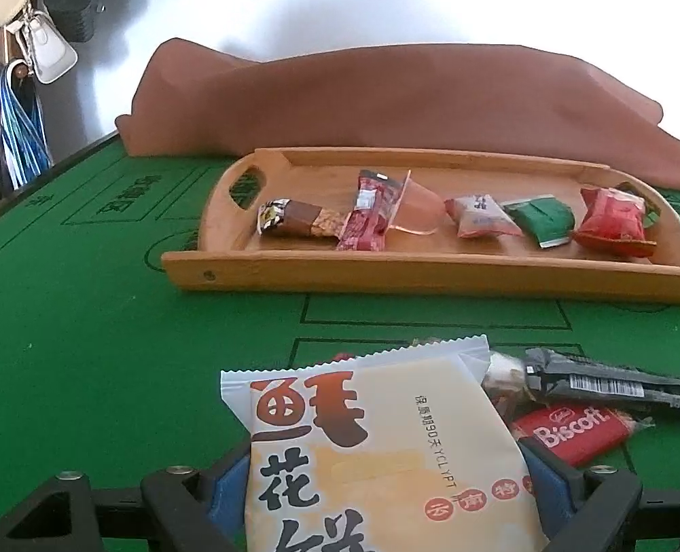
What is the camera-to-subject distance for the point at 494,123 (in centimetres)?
56.3

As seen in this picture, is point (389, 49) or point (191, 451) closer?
point (191, 451)

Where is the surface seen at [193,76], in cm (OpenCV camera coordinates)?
(-18.1, -24.3, 56.7)

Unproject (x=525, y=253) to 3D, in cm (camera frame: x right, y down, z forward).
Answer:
(12.9, -1.7, 33.9)

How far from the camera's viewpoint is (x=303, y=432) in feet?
0.444

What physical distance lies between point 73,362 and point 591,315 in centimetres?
30.9

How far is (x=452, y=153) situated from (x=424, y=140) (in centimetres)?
6.1

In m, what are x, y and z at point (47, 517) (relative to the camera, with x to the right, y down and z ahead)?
(-0.058, 0.044, 0.078)

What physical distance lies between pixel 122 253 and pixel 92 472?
22.4cm

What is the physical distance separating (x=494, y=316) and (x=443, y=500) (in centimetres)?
18.6

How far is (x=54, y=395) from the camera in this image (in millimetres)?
234

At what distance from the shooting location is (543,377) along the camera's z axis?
0.703 ft

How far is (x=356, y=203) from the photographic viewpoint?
1.321 feet

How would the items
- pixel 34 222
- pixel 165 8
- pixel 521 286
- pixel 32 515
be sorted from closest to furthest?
pixel 32 515
pixel 521 286
pixel 34 222
pixel 165 8

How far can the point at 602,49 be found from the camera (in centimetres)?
89.1

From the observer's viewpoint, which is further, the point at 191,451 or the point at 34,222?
the point at 34,222

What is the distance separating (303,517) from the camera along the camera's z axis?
0.114 meters

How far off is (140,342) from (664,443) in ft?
0.917

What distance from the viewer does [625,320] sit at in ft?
0.912

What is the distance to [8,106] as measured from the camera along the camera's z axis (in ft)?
2.428

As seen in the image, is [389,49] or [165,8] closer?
[389,49]

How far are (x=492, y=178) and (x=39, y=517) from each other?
0.478 metres

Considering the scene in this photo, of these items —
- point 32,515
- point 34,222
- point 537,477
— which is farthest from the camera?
point 34,222
